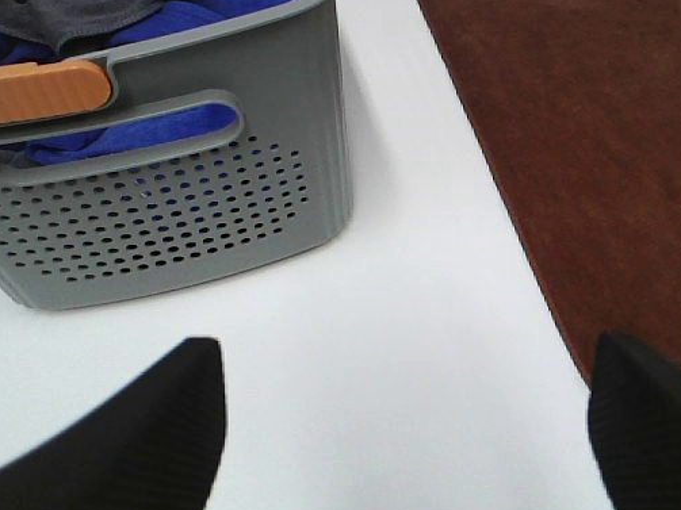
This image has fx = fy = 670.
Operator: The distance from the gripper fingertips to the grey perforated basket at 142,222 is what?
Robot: 29.5 centimetres
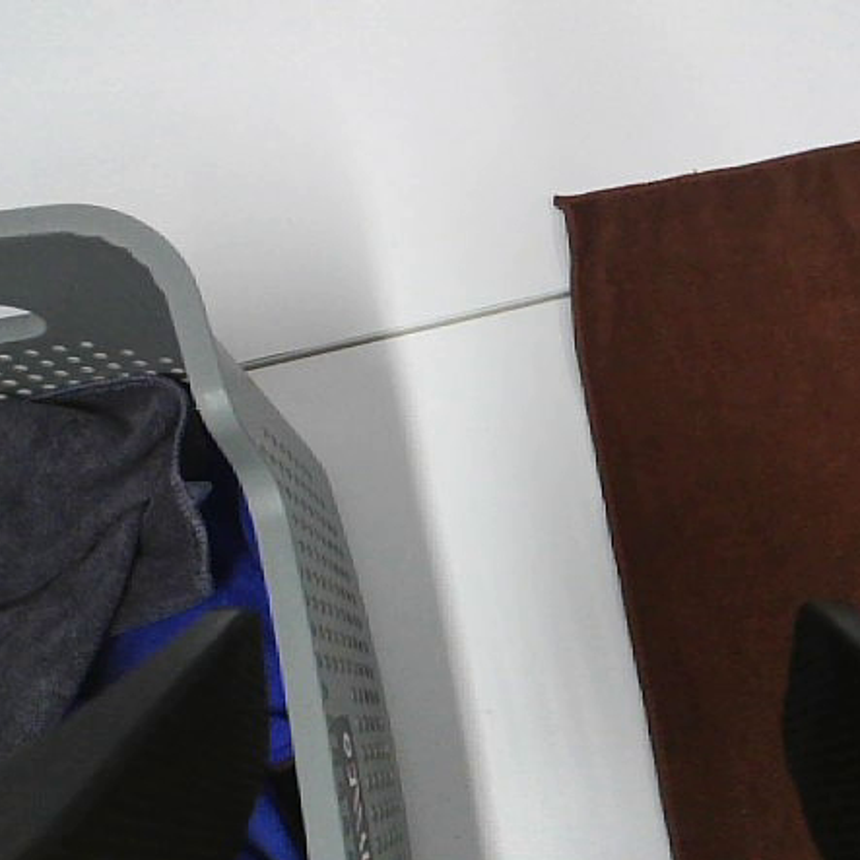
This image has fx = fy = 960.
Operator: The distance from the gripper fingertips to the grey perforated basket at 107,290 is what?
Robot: 25.8 centimetres
